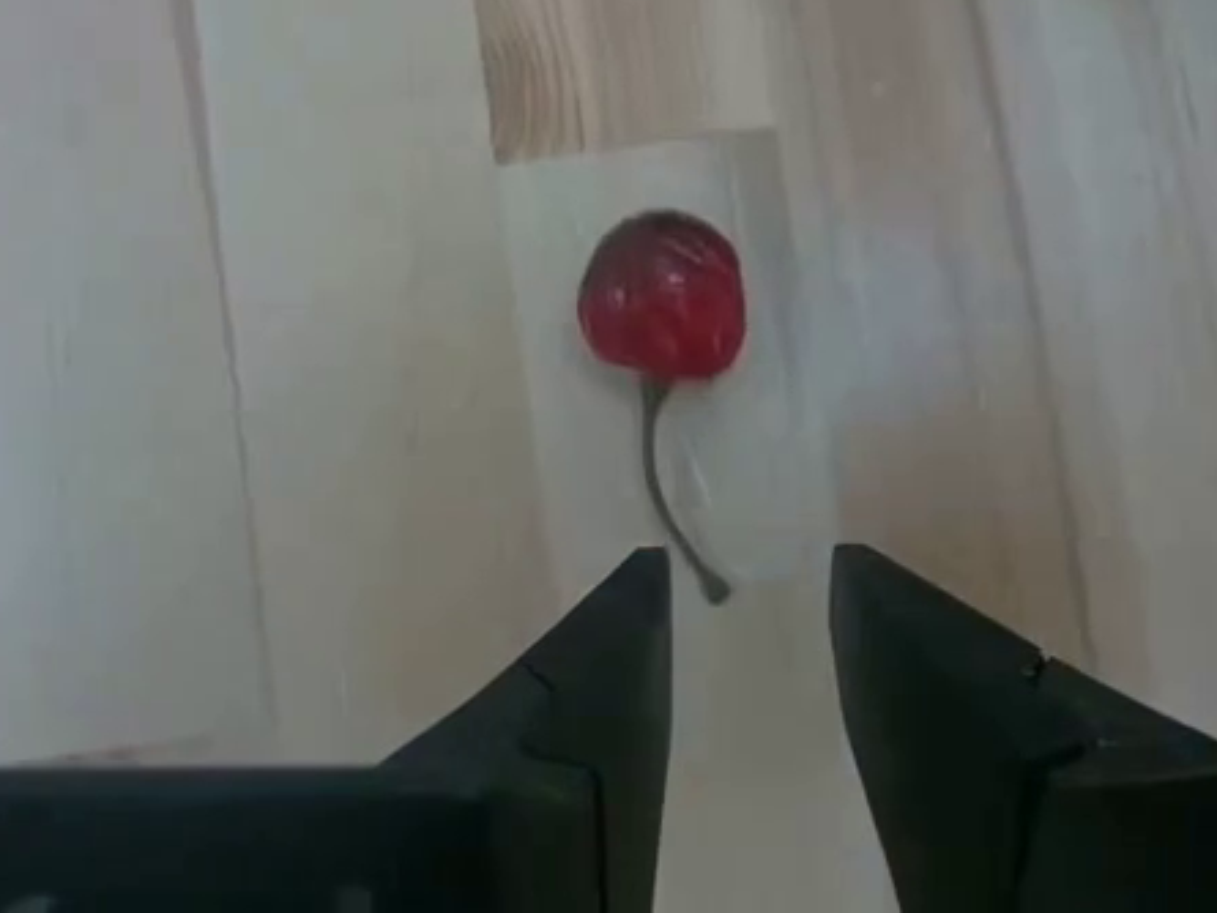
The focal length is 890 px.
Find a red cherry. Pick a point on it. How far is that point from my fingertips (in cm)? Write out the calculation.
Where the fingertips would meet: pixel (753, 576), depth ≈ 10.9 cm
Red cherry: pixel (660, 288), depth ≈ 12.1 cm
Forward = object depth - fingertip depth = 12.1 - 10.9 = 1.2 cm
Right of the fingertips ≈ -1.1 cm
Down from the fingertips ≈ -3.7 cm
Straight-line distance = √(forward² + right² + down²) = √(1.2² + (-1.1)² + (-3.7)²) = 4.0 cm
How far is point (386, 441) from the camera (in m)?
0.133
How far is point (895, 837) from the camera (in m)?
0.085
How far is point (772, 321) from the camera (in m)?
0.135
